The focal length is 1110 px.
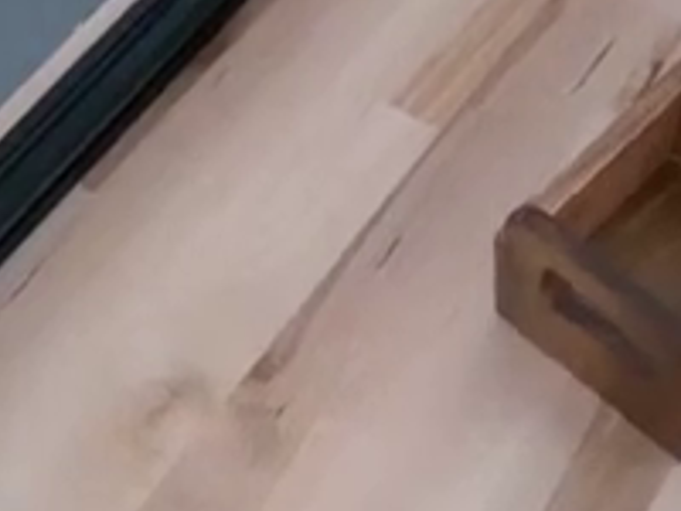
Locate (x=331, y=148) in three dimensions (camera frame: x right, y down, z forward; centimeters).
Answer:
(-0.1, -3.6, 39.8)

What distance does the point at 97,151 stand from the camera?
15.89 inches

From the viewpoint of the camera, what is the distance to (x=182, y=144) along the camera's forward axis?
1.330 feet

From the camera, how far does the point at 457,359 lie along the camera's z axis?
0.350m

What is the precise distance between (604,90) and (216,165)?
0.140 m

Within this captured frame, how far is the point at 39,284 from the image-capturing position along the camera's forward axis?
38.4 cm

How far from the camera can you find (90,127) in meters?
0.402

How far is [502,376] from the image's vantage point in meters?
0.345

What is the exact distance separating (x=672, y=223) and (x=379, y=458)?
0.121 meters

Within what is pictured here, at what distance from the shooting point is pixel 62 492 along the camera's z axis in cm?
34.6

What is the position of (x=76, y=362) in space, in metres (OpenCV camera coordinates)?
(-0.082, 0.035, 0.367)

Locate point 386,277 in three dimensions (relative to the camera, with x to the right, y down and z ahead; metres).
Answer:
(0.016, 0.008, 0.369)

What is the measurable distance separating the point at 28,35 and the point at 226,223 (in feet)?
4.249

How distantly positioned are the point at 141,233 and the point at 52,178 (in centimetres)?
3.5

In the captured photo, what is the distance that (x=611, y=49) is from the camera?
1.333 feet

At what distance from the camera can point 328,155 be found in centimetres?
39.7

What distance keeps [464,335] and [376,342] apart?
28 mm
